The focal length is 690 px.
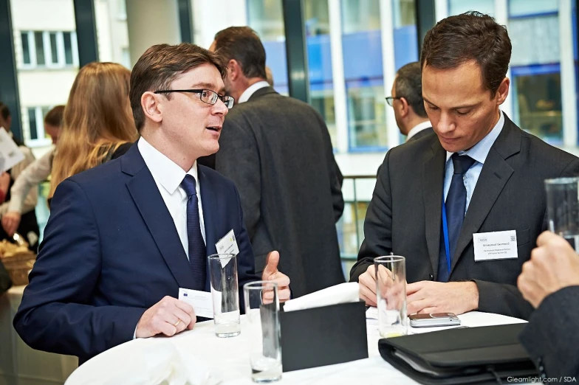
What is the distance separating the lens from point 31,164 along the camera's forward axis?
5.12 metres

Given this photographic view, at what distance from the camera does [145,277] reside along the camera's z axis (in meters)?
2.21

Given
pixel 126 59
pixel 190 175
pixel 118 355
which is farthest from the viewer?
pixel 126 59

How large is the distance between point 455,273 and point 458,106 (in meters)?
0.55

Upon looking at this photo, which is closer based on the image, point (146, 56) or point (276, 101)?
point (146, 56)

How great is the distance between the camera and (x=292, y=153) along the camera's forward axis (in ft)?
12.5

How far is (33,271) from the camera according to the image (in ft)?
7.20

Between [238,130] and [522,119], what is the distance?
440 cm

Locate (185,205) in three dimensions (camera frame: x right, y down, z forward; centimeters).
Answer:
(-36, 4, 239)

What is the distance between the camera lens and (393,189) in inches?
101

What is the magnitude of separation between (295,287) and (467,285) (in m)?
1.87

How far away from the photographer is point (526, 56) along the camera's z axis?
6996 mm

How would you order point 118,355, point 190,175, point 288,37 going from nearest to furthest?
point 118,355, point 190,175, point 288,37

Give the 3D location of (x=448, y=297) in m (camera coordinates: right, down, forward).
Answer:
(0.47, 0.31, 2.04)

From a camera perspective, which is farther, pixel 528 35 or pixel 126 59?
pixel 126 59

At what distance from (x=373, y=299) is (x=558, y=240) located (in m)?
0.78

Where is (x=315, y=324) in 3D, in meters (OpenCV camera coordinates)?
(0.06, 0.32, 1.65)

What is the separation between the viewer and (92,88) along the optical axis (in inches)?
137

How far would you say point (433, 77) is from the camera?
90.4 inches

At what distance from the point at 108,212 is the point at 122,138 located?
133cm

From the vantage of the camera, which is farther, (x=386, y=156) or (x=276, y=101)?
(x=276, y=101)

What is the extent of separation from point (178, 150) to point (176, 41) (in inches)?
217

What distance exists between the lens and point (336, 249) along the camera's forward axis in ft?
13.5
